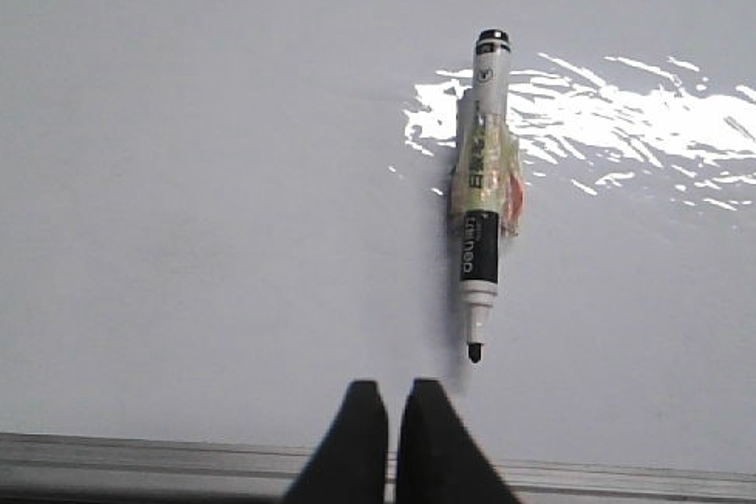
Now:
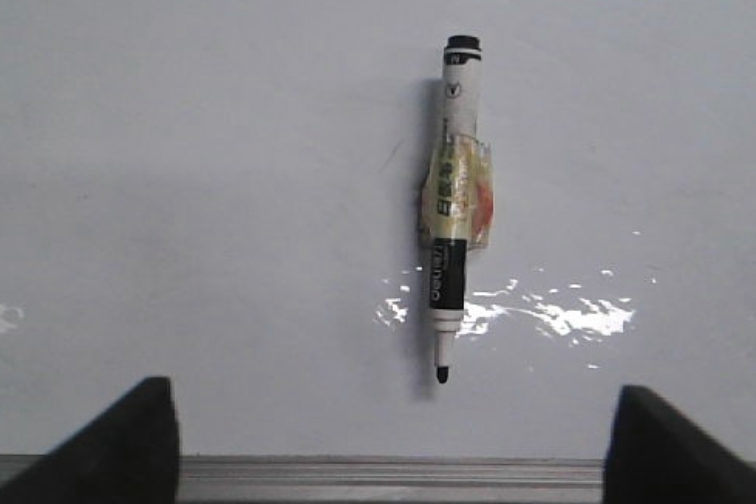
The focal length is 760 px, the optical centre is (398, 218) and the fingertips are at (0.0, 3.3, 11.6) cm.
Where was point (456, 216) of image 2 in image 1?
[489, 189]
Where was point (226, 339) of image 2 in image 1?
[249, 319]
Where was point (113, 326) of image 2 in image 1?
[135, 304]
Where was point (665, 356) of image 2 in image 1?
[710, 357]
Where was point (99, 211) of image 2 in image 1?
[128, 190]
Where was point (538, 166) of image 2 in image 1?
[566, 166]
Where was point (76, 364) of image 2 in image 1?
[92, 342]
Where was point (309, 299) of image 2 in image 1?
[334, 281]
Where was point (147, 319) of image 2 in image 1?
[171, 296]
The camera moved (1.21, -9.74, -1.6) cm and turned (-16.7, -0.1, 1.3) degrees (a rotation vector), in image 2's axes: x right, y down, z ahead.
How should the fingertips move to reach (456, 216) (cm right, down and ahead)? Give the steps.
Match in image 1: (489, 189)
Lens distortion: small
Without the rotation = (489, 189) rotated by (16.7, 0.1, -1.3) degrees = (492, -44)
Shift in y = -44 - 216 = -260 px
Pixels from centre = -44 - 218 = -262 px
Depth = (focal length · move down - pixels from centre · move ahead) / shift = (760 · (-9.74) - (-262) · (-1.6)) / (-260) = (-7402.4 - 419.2) / (-260) = -7821.6 / (-260) = 30.1 cm
Right of the camera = (x - centre x) · depth / focal length = (456 - 398) · 30.1 / 760 = 2.3 cm
Down from the camera = (y - centre y) · depth / focal length = (216 - 218) · 30.1 / 760 = -0.1 cm
From the fingertips = (right, down, depth) - fingertips = (2.3, -0.1, 30.1) - (0.0, 3.3, 11.6) = (2.3, -3.4, 18.5) cm
If I closed now, would that point be between the fingertips? no
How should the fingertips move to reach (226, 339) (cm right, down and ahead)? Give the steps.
Match in image 1: (249, 319)
Lens distortion: small
Without the rotation = (249, 319) rotated by (16.7, 0.1, -1.3) degrees = (250, 99)
Shift in y = 99 - 339 = -240 px
Pixels from centre = 99 - 218 = -119 px
Depth = (focal length · move down - pixels from centre · move ahead) / shift = (760 · (-9.74) - (-119) · (-1.6)) / (-240) = (-7402.4 - 190.4) / (-240) = -7592.8 / (-240) = 31.6 cm
Right of the camera = (x - centre x) · depth / focal length = (226 - 398) · 31.6 / 760 = -7.2 cm
Down from the camera = (y - centre y) · depth / focal length = (339 - 218) · 31.6 / 760 = 5.0 cm
From the fingertips = (right, down, depth) - fingertips = (-7.2, 5.0, 31.6) - (0.0, 3.3, 11.6) = (-7.2, 1.7, 20.0) cm
If I closed now, would that point be between the fingertips? no
